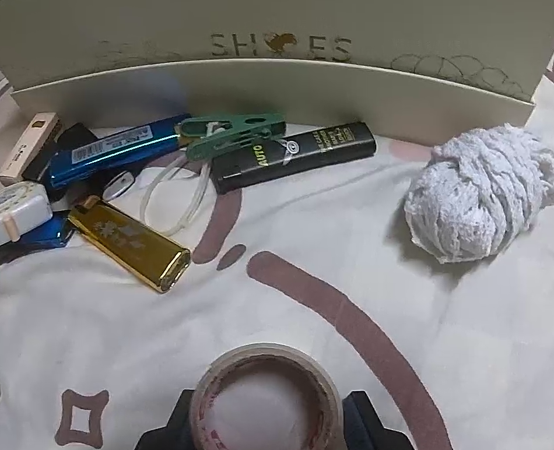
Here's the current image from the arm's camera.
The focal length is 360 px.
distance camera the point at x=273, y=333
In centimeters, please. Return JSON.
Answer:
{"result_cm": 13.4}
How far away from the viewer does the gold lighter seen at x=132, y=246 sit? In centimeters, please. Return JSON.
Answer:
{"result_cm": 15.4}
How far off is the patterned sheet seen at x=447, y=345 from whoever took this picture? In centimeters, please. Return JSON.
Answer:
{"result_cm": 12.3}
Between the patterned sheet seen at x=447, y=345 and the point at x=273, y=333, how far is it? In centimeters, please. Return JSON.
Answer:
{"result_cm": 7.0}
what depth is the point at x=225, y=177 at
In centimeters, please. Return JSON.
Answer:
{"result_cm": 16.5}
How far is the point at x=444, y=75 from me, looking through this camera? In centimeters, please. Return JSON.
Answer:
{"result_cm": 14.0}
Is the point at x=152, y=376 less than 30 cm from the camera? Return JSON.
Answer:
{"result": true}
Now find how far the point at x=525, y=106 is from the gold lighter seen at x=132, y=246. In centimeters, please. Return JSON.
Answer:
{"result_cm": 19.2}
